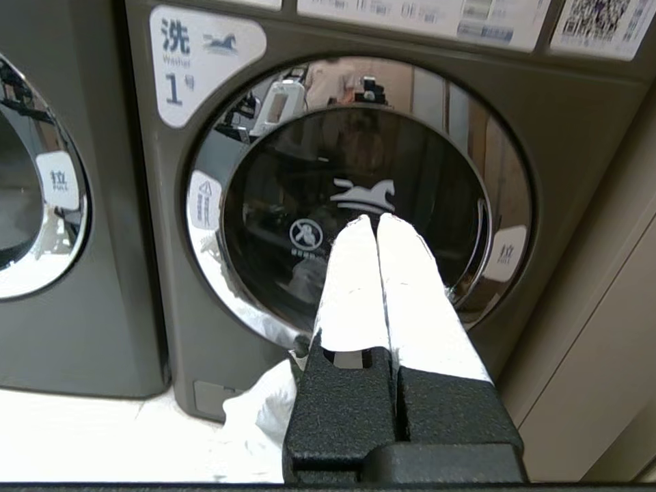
Q: Estimate, in the real 3D scene, the distance from the white clothes @ (x=258, y=416) to pixel (x=240, y=427). In cm, please. Return JSON.
A: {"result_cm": 4}
Q: Estimate, in the real 3D scene, the distance from pixel (x=393, y=89) to pixel (x=33, y=385). In cm, please. Return JSON.
A: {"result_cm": 103}
Q: Estimate, in the real 3D scene, the distance from pixel (x=98, y=257) to pixel (x=49, y=42). In cm, please. Return JSON.
A: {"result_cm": 36}
Q: Estimate, in the real 3D scene, the distance from pixel (x=74, y=380) to pixel (x=480, y=229). In cm, please. Return JSON.
A: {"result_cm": 93}
Q: How far off is the white clothes @ (x=258, y=416) from whoever took this picture? In cm, please. Return JSON.
A: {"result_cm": 73}
Q: Is pixel (x=74, y=380) farther from the camera than pixel (x=480, y=229), or is it the other way around? Return JSON.
A: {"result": "pixel (x=74, y=380)"}
